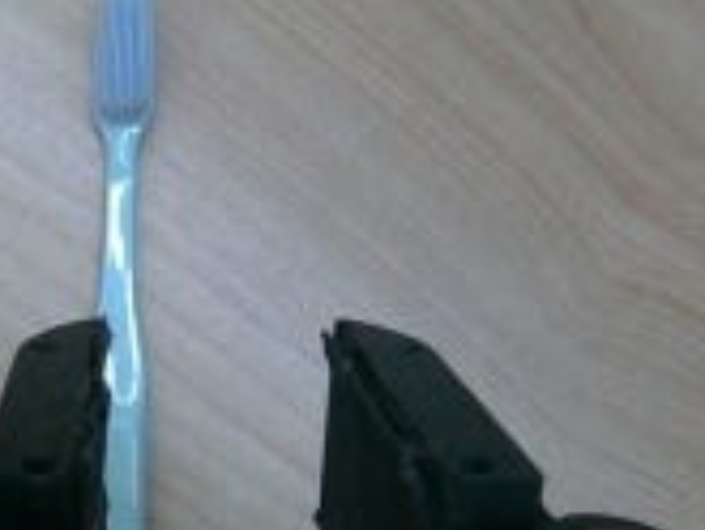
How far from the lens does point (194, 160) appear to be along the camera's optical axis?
0.188 m

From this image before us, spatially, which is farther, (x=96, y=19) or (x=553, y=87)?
(x=553, y=87)

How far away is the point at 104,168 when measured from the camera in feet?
0.598

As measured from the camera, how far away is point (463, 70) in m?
0.206

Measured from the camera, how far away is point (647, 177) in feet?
0.699

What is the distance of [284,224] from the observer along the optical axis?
0.192 metres

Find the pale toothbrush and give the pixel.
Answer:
(121, 382)

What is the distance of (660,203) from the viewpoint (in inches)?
8.38

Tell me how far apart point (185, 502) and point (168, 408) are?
0.74 inches

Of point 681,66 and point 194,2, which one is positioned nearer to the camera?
point 194,2

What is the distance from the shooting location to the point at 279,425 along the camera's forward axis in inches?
7.29

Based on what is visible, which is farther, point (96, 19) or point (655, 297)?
point (655, 297)

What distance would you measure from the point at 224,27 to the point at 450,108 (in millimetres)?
50

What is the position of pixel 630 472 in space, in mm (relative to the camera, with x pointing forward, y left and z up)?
(204, -55, -43)

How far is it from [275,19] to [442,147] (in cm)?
4.3

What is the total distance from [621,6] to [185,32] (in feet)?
0.303

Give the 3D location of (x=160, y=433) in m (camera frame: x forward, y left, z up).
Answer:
(0.178, 0.038, -0.033)

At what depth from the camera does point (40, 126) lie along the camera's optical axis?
0.180m
